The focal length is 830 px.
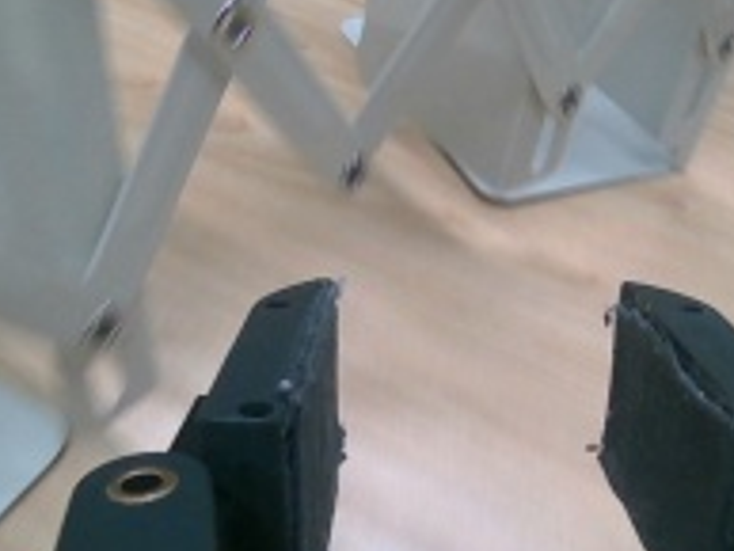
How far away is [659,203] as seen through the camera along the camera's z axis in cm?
28.8

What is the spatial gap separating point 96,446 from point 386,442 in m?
0.069

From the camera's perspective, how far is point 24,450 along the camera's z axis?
7.58 inches

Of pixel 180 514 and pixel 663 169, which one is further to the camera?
pixel 663 169

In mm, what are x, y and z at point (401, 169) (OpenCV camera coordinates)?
(12, -36, 288)

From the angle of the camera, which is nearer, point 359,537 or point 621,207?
point 359,537

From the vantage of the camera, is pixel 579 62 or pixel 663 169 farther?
pixel 663 169

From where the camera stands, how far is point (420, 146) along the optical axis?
29.9 centimetres

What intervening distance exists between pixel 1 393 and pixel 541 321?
14.5 centimetres

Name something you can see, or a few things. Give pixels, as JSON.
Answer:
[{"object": "scissor lattice", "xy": [233, 20]}]

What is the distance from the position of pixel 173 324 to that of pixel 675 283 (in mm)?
153

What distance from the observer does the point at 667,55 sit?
0.968 ft

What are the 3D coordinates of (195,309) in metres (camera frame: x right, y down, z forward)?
(-0.047, 0.010, 0.230)

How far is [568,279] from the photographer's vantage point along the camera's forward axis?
0.830ft

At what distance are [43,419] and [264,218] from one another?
9.3 centimetres

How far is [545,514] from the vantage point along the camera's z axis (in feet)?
0.625

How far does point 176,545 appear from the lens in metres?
0.061

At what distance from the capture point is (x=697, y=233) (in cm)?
27.6
